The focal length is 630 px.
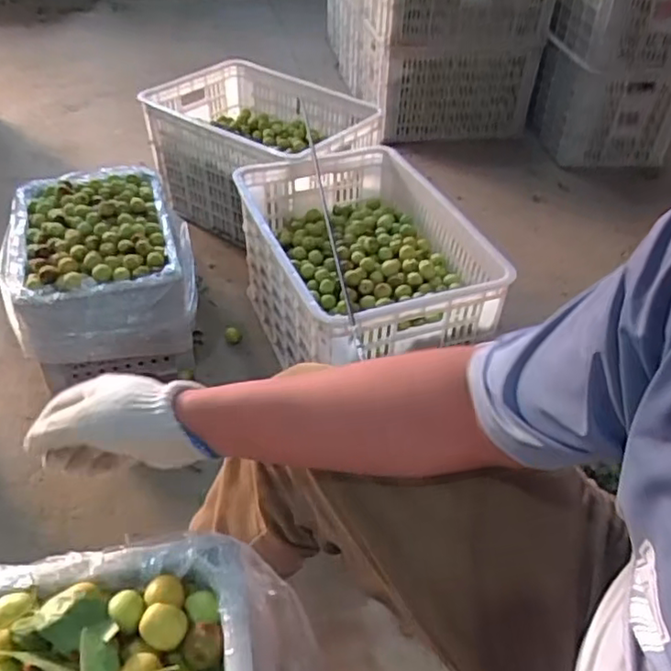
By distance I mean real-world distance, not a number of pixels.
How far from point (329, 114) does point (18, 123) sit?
1.15m

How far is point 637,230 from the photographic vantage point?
1.78m

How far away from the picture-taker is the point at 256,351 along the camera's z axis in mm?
1374

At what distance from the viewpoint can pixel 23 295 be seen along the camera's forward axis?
1.08m

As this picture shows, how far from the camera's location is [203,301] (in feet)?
4.84

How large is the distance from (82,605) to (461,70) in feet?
7.07

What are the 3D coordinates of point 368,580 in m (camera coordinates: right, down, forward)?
(0.028, 0.213, 0.552)

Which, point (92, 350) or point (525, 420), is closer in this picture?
point (525, 420)

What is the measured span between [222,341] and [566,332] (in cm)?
106.6

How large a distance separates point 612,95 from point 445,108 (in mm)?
541

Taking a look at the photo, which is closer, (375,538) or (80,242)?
(375,538)

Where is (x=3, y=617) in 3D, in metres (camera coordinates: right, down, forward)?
(-0.236, 0.200, 0.451)

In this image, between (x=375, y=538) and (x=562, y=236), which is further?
(x=562, y=236)

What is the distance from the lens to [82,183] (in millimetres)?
1376

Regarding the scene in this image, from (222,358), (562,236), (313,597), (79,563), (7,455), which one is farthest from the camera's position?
(562,236)

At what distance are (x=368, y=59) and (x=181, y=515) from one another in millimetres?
1942

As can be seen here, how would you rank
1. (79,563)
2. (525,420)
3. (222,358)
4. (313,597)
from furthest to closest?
(222,358)
(313,597)
(79,563)
(525,420)

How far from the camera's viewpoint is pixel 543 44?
7.118 ft

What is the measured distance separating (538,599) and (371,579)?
0.14 metres

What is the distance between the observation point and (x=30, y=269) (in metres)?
1.13

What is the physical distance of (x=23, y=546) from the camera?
105.2cm

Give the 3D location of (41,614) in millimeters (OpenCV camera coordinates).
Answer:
(-203, 193, 440)

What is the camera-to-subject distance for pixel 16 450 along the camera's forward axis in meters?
1.16
